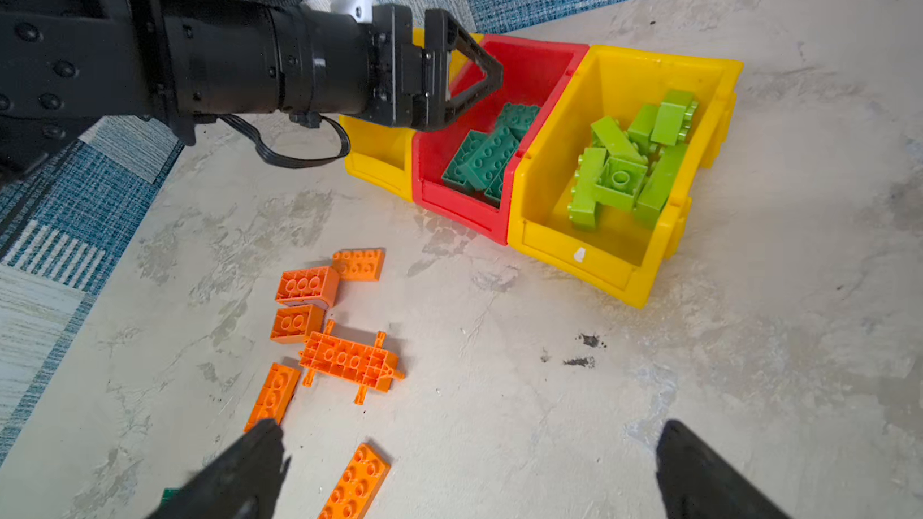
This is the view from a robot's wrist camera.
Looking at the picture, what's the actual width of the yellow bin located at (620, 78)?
11.8 centimetres.
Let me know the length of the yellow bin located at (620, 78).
18.2 centimetres.
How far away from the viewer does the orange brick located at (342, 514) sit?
30.2 centimetres.
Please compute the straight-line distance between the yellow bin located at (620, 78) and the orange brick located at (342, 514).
41.4 centimetres.
